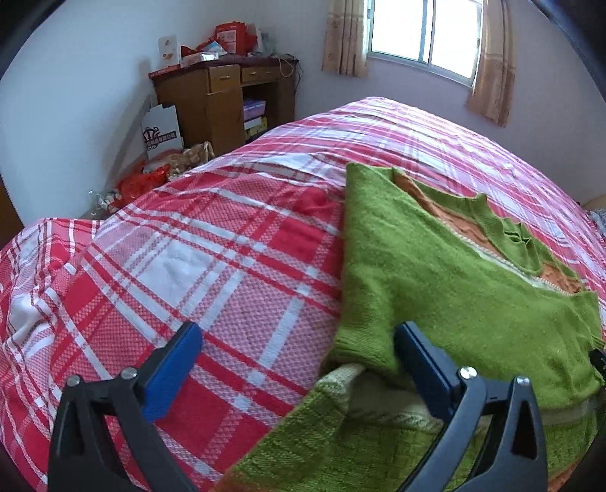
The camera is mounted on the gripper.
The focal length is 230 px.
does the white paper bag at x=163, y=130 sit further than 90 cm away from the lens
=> yes
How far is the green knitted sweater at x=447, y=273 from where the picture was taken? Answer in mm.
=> 122 mm
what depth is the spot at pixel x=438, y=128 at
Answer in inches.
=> 22.0 in
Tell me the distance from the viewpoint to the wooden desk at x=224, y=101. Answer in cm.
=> 111.4 cm
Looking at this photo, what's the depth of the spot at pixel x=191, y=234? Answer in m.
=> 0.156 m
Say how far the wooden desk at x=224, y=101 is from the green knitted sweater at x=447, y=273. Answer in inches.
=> 57.7 in
